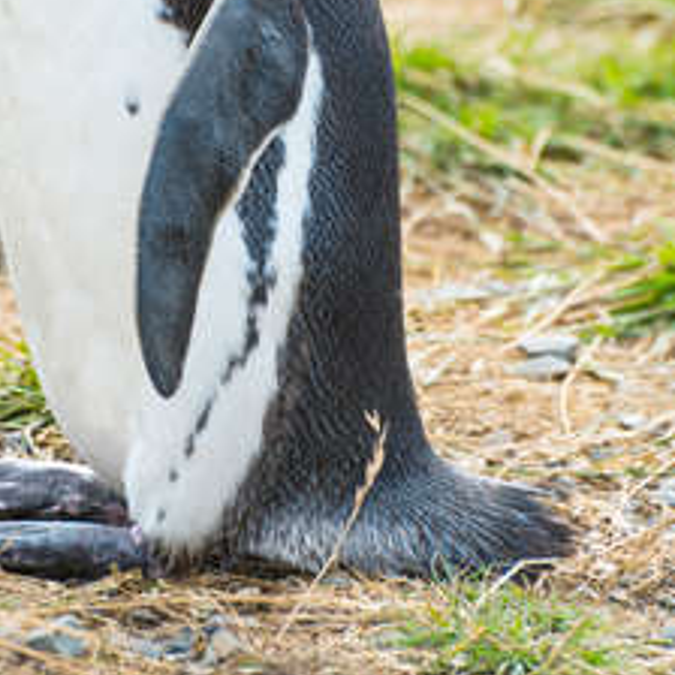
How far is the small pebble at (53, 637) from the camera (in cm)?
474.6
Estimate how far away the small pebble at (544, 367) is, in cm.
652.7
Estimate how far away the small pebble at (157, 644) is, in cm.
484.8
